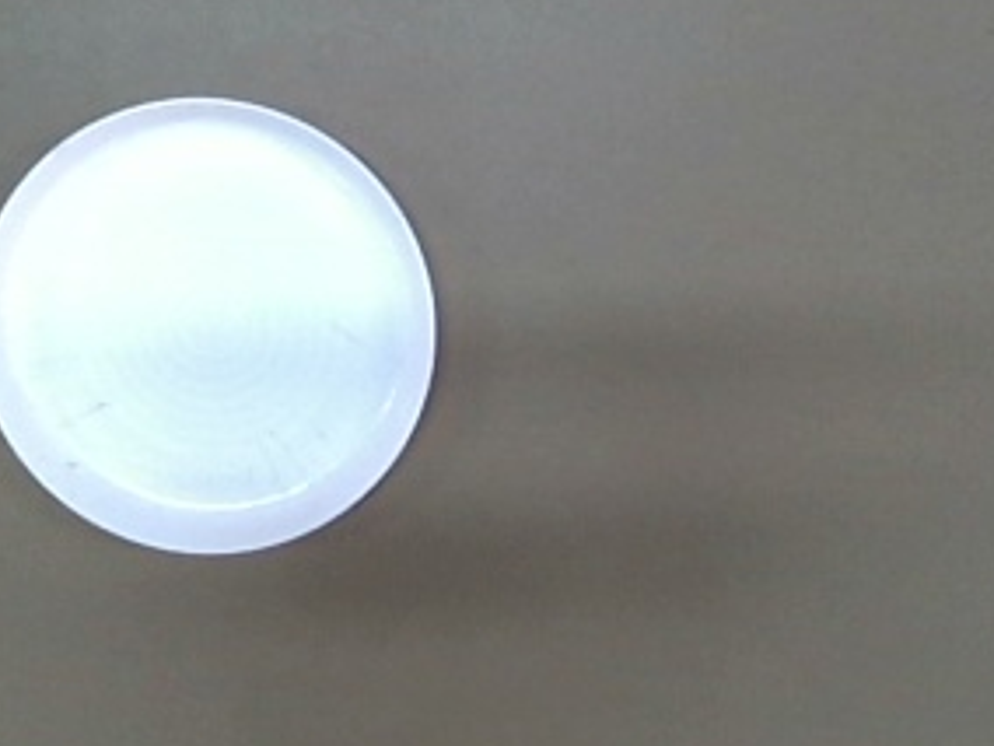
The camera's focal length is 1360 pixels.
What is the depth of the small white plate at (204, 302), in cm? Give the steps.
Actual size ≈ 18.3 cm
Edge pixels: (203, 99), (203, 551)
Size in pixels = 551 - 99 = 452 px
Depth = focal length × actual size / size in pixels = 1360 × 18.3 / 452 = 55.1 cm
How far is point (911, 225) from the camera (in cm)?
55.1
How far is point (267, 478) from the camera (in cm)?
56.3
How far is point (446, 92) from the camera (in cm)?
54.4
